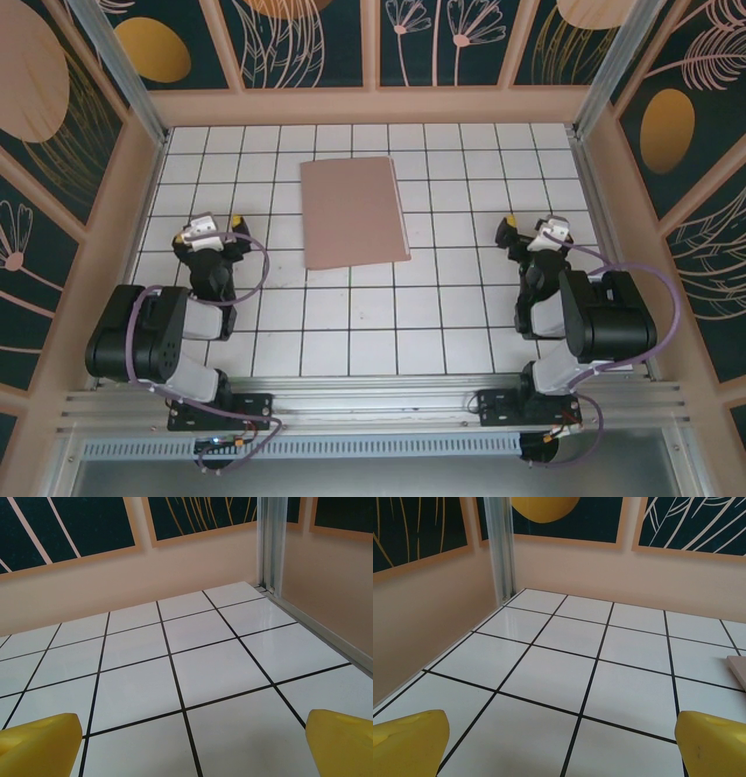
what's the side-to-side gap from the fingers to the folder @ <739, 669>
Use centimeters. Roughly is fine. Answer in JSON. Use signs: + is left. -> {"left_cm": -23}
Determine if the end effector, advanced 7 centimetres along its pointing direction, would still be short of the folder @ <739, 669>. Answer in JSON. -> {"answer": true}
